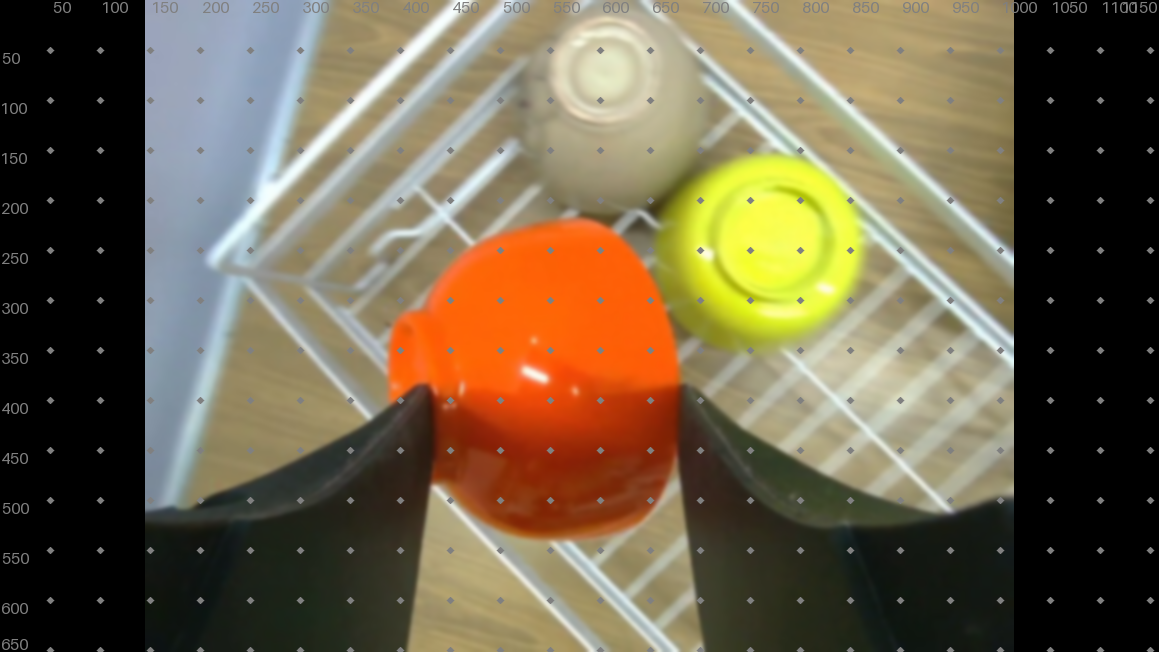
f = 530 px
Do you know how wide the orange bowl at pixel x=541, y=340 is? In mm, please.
65mm.
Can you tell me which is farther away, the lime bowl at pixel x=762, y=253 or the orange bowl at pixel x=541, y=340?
The lime bowl.
